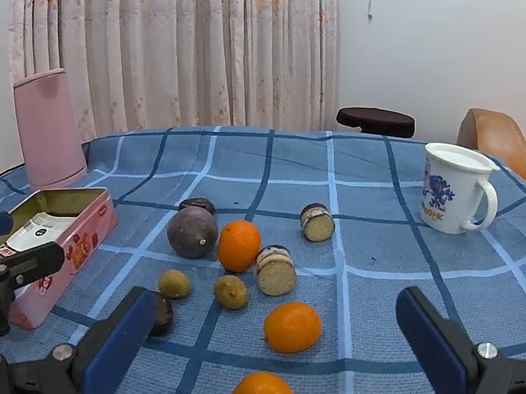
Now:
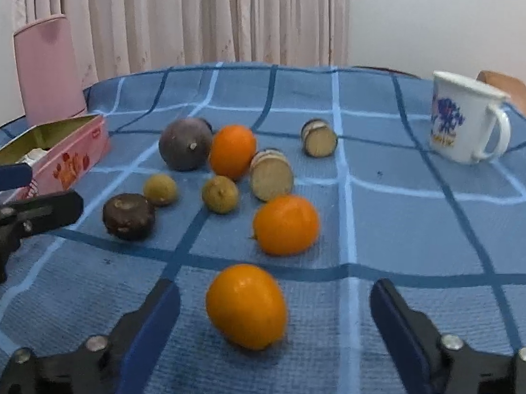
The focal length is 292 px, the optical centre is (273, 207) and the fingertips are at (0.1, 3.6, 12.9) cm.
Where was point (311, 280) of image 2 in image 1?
[314, 373]
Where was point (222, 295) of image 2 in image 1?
out of view
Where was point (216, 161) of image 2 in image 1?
[223, 256]
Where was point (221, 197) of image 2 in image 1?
[233, 298]
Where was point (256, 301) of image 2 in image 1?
out of view
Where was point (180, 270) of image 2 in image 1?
[201, 365]
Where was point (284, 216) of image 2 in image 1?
[290, 322]
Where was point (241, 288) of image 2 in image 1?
[259, 391]
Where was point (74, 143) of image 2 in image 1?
[83, 223]
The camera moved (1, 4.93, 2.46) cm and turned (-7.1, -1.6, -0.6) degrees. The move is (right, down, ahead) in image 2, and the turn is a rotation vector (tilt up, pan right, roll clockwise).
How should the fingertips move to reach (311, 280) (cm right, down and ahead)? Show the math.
In image 1: (314, 373)
Lens distortion: too large to triangulate
Depth: about 16.0 cm
Right of the camera: about 2.2 cm
Down from the camera: about 4.1 cm
Offset = (right, down, depth) - fingertips = (2.2, 4.1, 16.0) - (0.1, 3.6, 12.9) = (2.1, 0.5, 3.1) cm
Between the fingers? no
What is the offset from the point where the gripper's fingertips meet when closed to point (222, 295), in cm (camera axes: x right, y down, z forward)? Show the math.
In image 1: out of view, so can't triangulate
Depth: about 11.9 cm
Right of the camera: about -2.2 cm
Down from the camera: about 3.8 cm
Offset = (right, down, depth) - fingertips = (-2.2, 3.8, 11.9) - (0.1, 3.6, 12.9) = (-2.3, 0.2, -1.0) cm
Between the fingers? maybe
